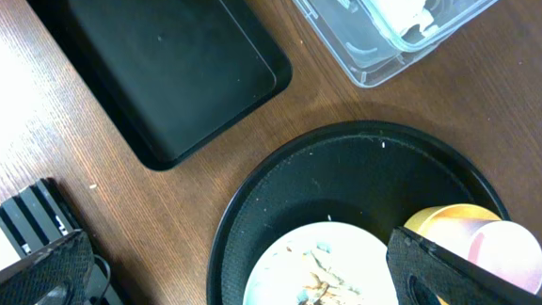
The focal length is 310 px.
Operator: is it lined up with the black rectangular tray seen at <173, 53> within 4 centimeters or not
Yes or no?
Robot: No
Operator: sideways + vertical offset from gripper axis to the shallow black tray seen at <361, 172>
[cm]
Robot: Right by 14.3 centimeters / down by 12.6 centimeters
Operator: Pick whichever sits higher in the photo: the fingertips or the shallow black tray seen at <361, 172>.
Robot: The shallow black tray seen at <361, 172>
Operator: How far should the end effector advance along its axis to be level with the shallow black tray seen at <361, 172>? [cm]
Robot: 23.9 centimeters
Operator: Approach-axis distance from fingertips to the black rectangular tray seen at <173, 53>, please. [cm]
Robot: 29.3 centimeters
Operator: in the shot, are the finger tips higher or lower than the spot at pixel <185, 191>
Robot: Lower
